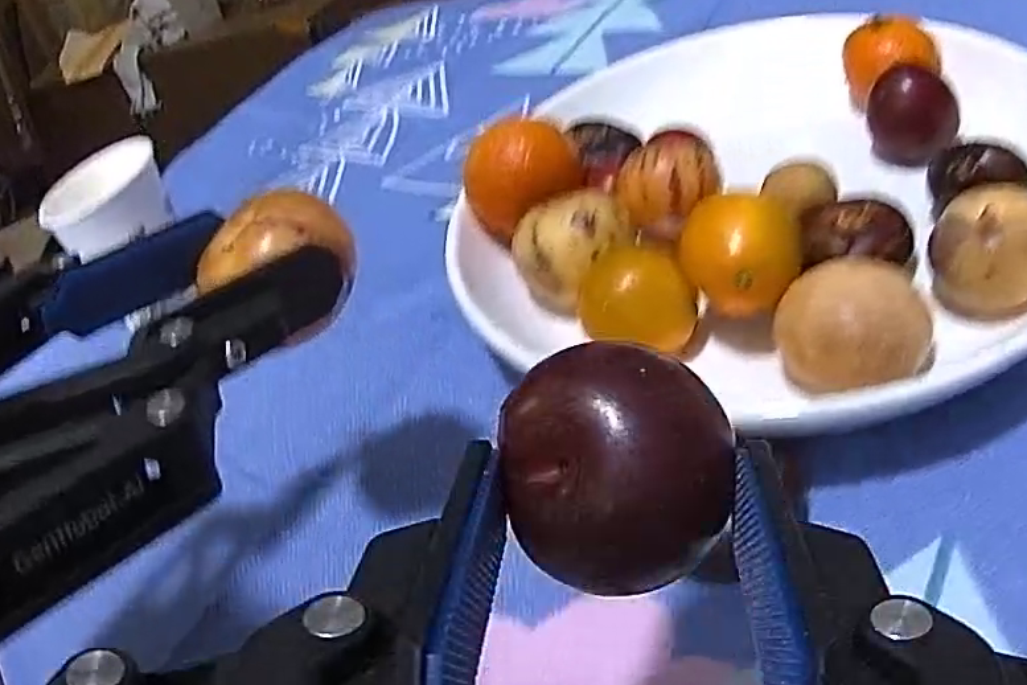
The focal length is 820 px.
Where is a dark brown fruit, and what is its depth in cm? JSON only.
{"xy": [612, 441], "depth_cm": 11.6}
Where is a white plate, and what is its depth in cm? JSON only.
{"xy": [759, 87], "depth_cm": 38.7}
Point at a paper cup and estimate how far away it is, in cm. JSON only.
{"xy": [105, 201], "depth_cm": 33.7}
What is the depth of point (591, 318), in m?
0.258
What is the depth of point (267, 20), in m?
1.150
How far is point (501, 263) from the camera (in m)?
0.310
